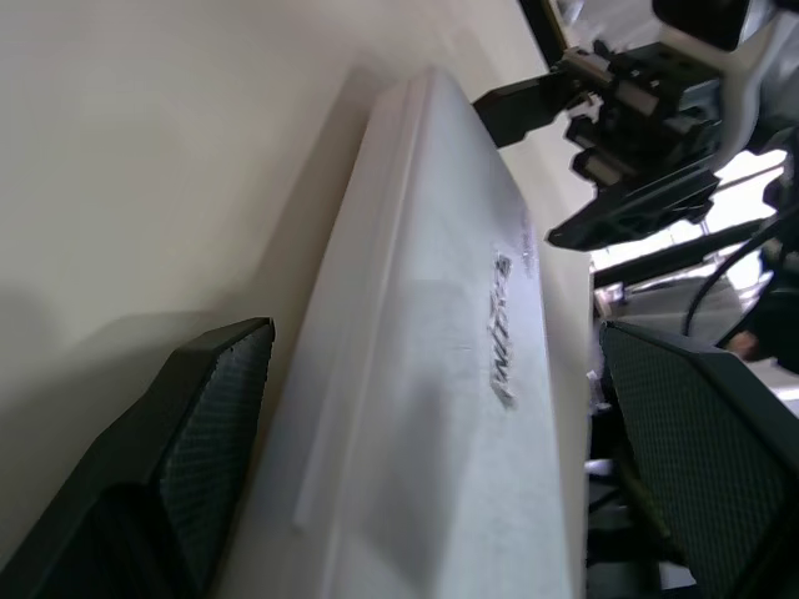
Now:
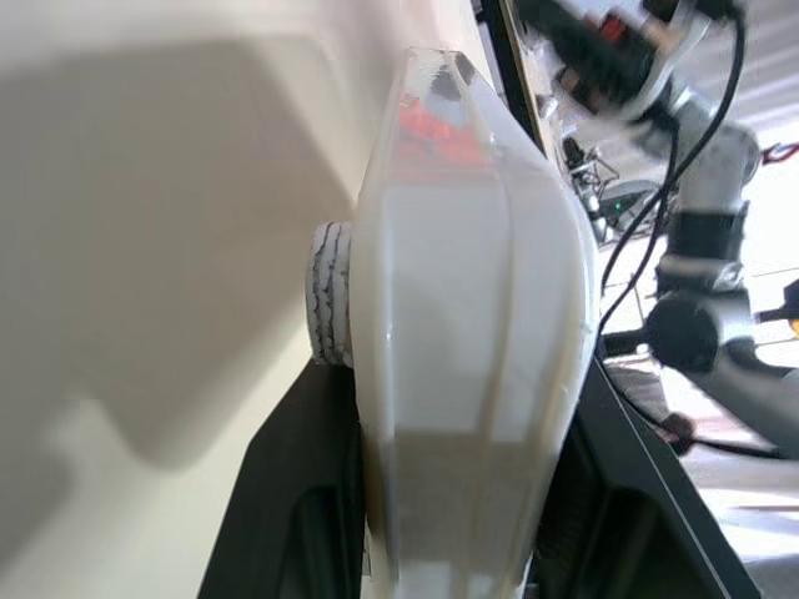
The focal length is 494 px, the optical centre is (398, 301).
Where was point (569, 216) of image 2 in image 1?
moved
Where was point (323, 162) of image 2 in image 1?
hidden
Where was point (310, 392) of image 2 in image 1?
on the gripper
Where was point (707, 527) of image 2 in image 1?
on the gripper
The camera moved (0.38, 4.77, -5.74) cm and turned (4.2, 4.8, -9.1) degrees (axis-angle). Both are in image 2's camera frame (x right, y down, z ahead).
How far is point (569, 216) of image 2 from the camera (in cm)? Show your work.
Match in image 1: it moved, so can't triangulate
Depth: about 6.0 cm
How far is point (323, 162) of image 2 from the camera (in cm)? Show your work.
Match in image 1: hidden, so can't triangulate
Depth: about 20.8 cm
